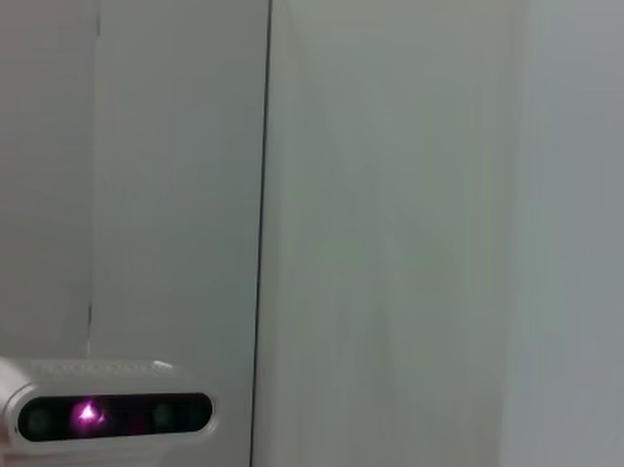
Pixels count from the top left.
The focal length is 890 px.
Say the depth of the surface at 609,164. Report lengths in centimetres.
Estimated at 63.7 centimetres.

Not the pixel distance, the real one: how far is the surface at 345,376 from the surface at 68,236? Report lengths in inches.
It's about 18.9 inches.

